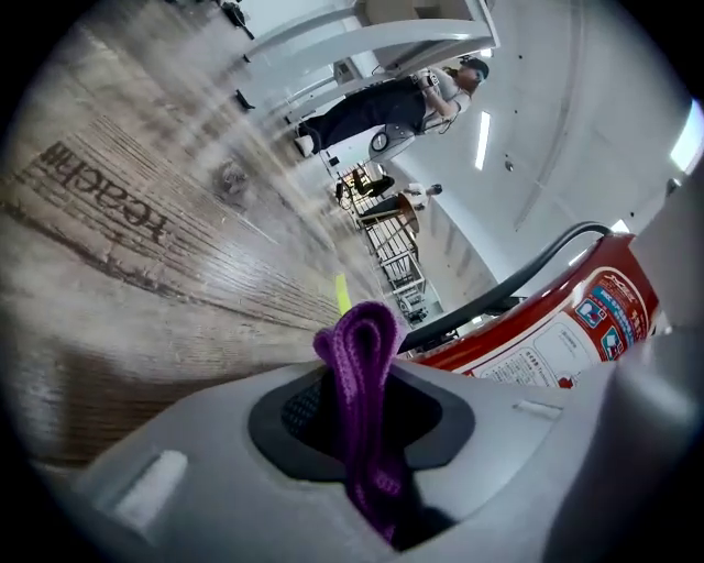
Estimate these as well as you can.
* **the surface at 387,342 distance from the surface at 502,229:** 481.9 centimeters
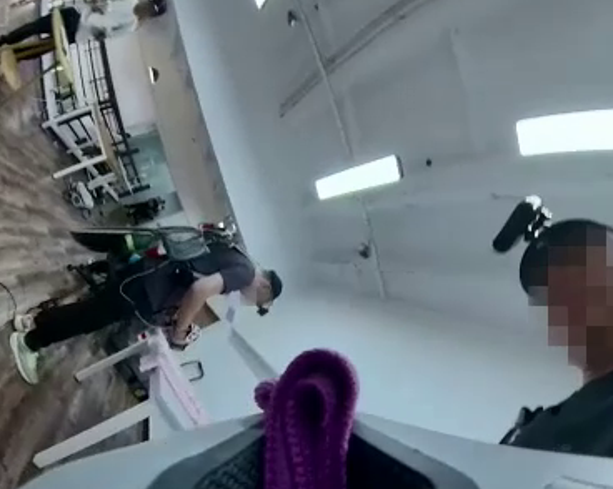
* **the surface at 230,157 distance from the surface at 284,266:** 188.3 centimeters
